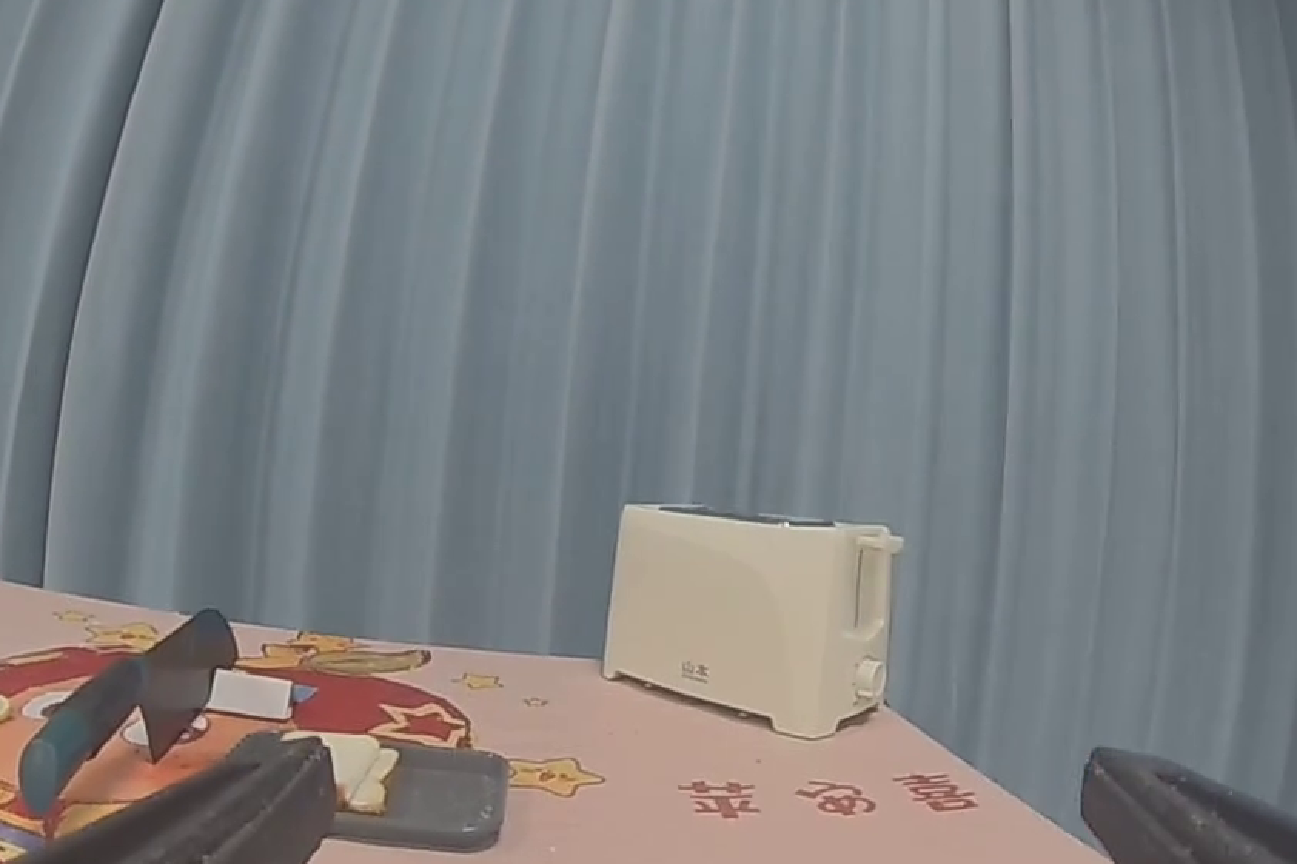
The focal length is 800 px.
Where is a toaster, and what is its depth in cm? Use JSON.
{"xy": [761, 615], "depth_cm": 60.7}
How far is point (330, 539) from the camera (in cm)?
115.7
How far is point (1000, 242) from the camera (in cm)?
146.1
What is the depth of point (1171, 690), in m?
1.45
